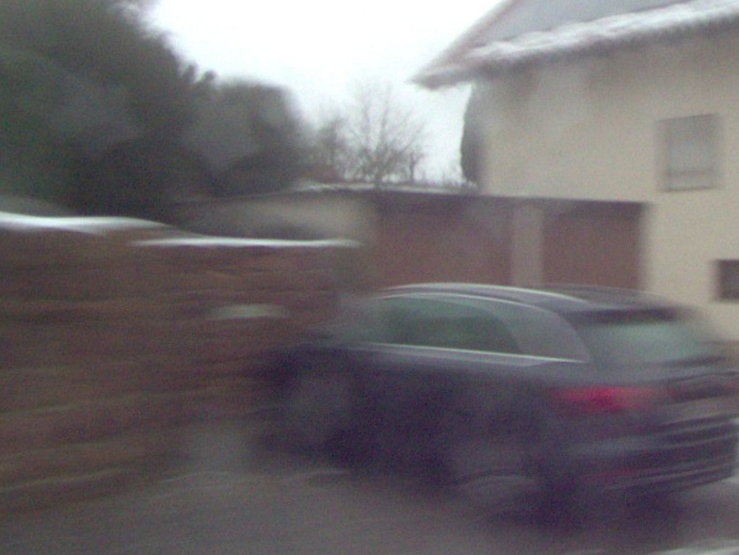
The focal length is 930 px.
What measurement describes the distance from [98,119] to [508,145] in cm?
1143

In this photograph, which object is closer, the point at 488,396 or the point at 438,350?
the point at 488,396

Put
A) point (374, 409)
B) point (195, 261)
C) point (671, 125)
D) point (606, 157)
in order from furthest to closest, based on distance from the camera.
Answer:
point (606, 157) → point (671, 125) → point (195, 261) → point (374, 409)

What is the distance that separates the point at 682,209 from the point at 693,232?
0.47m

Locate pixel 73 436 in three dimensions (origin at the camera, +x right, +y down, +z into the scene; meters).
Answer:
(-1.80, 0.96, 6.21)

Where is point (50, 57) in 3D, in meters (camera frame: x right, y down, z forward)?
(-3.09, -2.09, 9.95)

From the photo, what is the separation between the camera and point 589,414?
522 centimetres

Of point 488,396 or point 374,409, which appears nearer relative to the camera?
point 488,396

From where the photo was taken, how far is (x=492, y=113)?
2019 centimetres

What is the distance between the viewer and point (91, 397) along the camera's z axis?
6.34m

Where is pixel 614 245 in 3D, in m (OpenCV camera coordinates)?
(3.67, -0.46, 13.64)

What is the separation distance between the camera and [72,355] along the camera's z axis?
6.30m

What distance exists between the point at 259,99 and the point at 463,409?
12.2 metres

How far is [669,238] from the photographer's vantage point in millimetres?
16781

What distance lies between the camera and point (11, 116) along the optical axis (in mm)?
8489

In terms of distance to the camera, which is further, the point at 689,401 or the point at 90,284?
the point at 90,284

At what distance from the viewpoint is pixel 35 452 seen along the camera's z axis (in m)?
6.05

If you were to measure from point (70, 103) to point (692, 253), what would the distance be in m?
11.0

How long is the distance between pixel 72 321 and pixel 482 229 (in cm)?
657

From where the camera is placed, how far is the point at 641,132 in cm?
1719

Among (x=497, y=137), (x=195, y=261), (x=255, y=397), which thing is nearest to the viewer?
(x=255, y=397)

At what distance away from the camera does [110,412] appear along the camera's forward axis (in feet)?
21.0

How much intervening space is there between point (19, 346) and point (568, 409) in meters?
3.34
